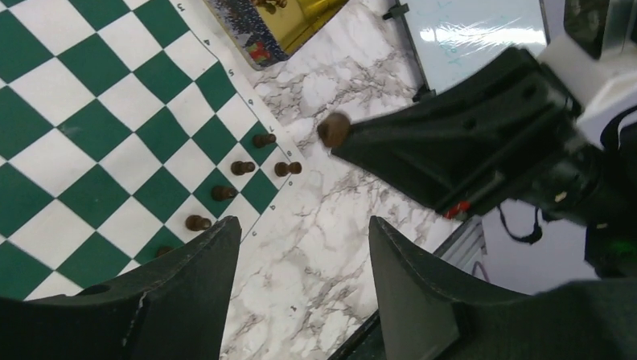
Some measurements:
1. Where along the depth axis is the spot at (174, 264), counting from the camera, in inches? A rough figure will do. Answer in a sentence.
In this image, the depth of the spot at (174, 264) is roughly 4 in.
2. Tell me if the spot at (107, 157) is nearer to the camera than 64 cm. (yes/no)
Yes
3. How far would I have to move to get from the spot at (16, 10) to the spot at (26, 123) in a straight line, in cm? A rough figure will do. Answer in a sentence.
The distance separating the spot at (16, 10) and the spot at (26, 123) is roughly 8 cm.
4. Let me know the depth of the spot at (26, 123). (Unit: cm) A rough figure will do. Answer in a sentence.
The distance from the camera to the spot at (26, 123) is 24 cm.
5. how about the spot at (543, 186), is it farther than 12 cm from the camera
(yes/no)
Yes
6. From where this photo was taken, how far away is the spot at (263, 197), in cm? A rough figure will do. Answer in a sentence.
The spot at (263, 197) has a depth from the camera of 38 cm.
